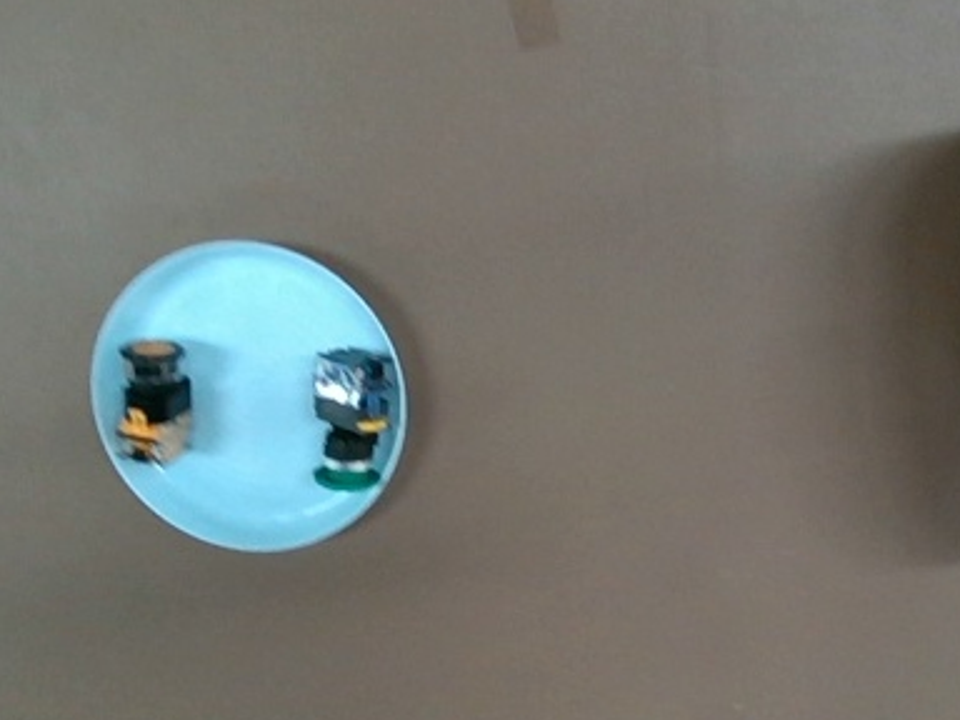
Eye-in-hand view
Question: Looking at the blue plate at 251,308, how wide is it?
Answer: 7.4 in.

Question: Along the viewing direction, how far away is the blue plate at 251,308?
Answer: 22.5 in.

